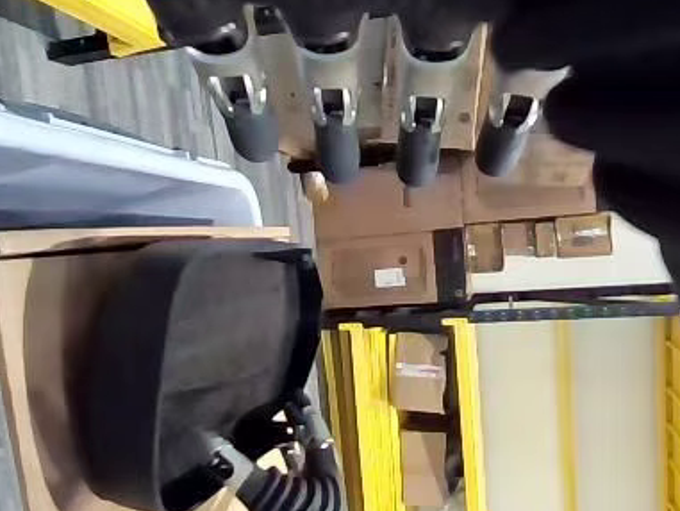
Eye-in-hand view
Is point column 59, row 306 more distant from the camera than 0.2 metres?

yes

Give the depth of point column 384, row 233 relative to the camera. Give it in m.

I'd estimate 1.675 metres.

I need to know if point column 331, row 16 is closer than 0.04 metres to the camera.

no

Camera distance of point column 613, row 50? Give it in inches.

Roughly 2.7 inches from the viewpoint.

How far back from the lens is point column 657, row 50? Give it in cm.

Roughly 6.6 centimetres.

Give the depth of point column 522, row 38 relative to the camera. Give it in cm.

I'd estimate 7.2 centimetres.

